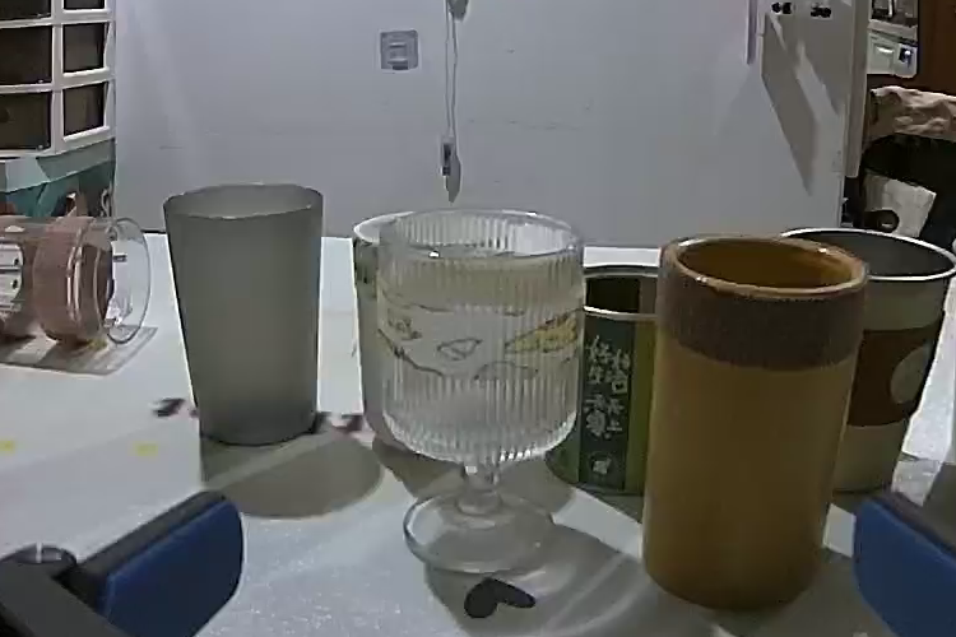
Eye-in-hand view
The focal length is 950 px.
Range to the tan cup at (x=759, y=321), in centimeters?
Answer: 28.5 centimeters from the camera.
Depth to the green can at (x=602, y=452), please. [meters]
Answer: That's 0.395 meters.
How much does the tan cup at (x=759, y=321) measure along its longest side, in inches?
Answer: It comes to about 5.3 inches.
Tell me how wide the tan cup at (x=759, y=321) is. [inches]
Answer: 2.6 inches, roughly.
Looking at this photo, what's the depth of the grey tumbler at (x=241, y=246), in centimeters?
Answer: About 39.6 centimeters.
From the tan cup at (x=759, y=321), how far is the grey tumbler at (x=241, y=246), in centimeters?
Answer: ~22.9 centimeters
